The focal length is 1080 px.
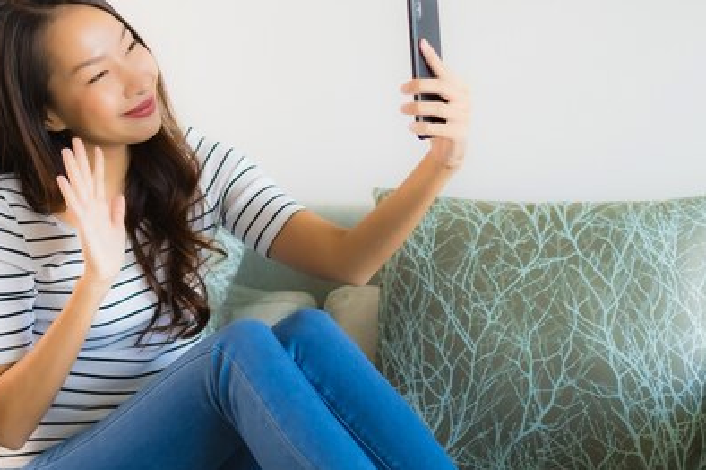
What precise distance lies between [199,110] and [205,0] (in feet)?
0.73

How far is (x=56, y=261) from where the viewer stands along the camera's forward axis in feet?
4.96

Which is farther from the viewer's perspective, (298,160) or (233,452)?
(298,160)

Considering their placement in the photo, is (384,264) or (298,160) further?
(298,160)

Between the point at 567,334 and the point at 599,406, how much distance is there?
0.37 feet

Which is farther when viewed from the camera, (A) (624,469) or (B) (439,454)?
(A) (624,469)

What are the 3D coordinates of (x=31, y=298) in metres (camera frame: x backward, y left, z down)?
(-1.47, 0.44, 0.09)

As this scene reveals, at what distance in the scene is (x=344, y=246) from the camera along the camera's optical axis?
1.59 meters

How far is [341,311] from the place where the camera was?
6.16 feet

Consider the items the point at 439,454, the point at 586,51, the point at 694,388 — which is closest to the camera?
the point at 439,454

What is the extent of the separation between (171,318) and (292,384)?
1.25 ft

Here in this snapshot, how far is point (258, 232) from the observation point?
1662 mm

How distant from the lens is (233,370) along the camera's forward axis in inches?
50.7

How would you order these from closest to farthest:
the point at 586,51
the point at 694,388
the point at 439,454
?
the point at 439,454 < the point at 694,388 < the point at 586,51

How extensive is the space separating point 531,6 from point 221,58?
643mm

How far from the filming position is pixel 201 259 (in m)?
1.71

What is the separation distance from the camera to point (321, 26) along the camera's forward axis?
6.97ft

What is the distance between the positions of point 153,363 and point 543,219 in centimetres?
63

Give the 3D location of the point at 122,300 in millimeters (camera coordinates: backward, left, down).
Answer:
(-1527, 325, 92)

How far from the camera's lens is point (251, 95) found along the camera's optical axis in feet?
7.24

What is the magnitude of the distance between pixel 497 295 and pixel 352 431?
40 cm

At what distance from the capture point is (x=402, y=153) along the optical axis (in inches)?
83.1

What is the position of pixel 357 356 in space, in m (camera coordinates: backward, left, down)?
(-1.39, -0.01, 0.16)
